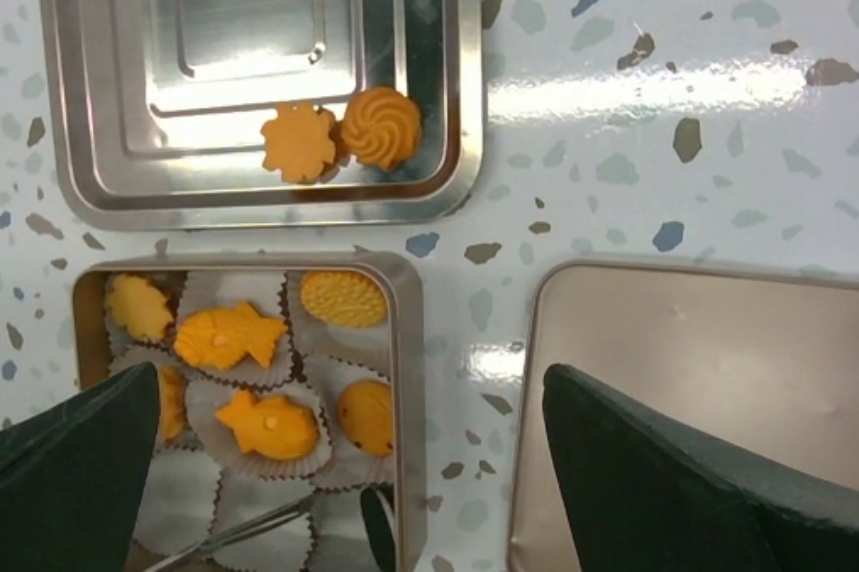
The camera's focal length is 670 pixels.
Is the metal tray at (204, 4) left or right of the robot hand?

left

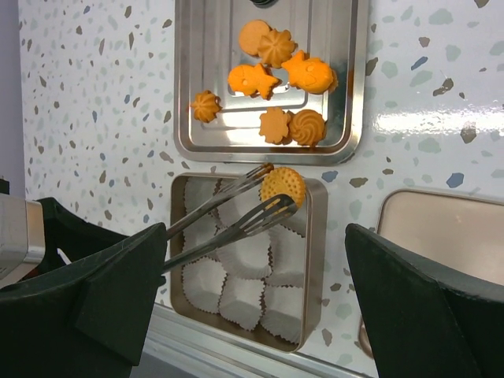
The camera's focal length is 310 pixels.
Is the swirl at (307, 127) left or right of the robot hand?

right

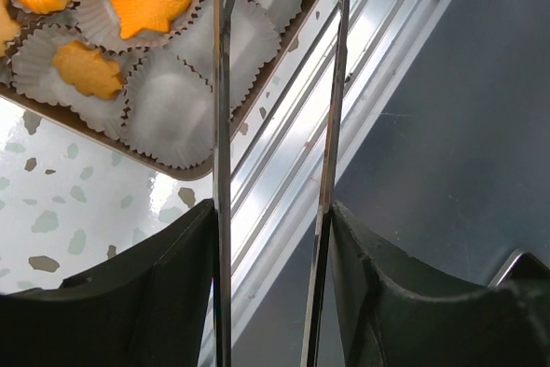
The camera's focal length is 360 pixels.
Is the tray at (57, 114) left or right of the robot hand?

left

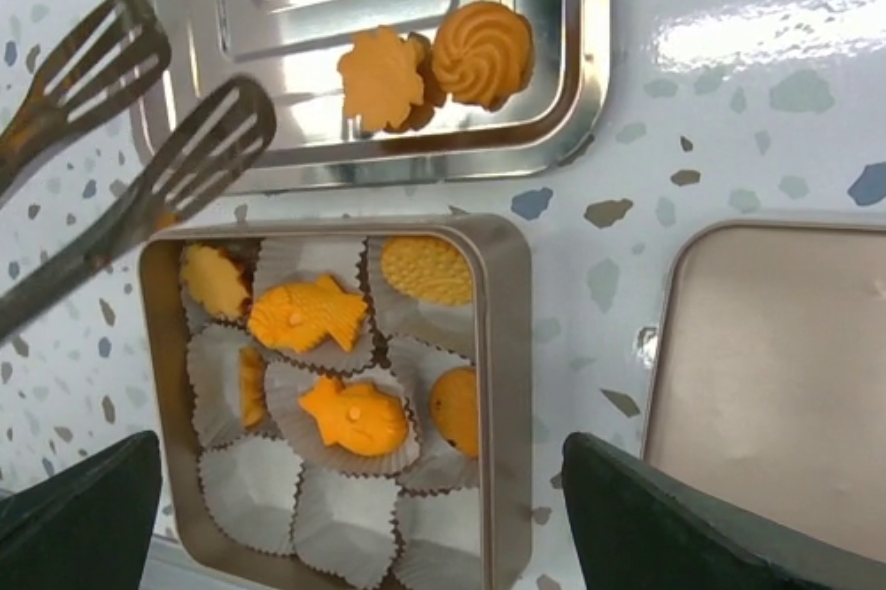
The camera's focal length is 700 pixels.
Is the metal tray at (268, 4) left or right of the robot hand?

left

